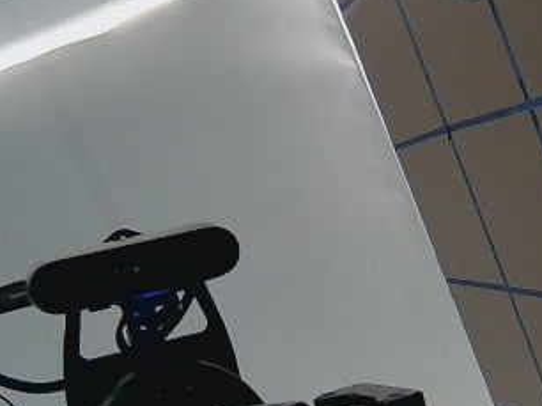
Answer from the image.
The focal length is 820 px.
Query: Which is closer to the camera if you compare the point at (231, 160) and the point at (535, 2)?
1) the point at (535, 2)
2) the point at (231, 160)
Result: 1
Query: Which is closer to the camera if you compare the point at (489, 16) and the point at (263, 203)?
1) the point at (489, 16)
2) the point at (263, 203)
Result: 1
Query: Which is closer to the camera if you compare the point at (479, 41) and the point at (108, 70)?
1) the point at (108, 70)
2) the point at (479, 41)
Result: 2
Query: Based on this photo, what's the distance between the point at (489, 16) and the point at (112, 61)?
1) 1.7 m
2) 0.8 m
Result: 1
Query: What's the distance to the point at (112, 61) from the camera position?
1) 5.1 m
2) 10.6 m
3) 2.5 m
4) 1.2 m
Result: 3
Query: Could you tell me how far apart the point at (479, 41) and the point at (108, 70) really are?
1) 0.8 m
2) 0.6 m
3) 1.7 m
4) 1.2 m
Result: 3
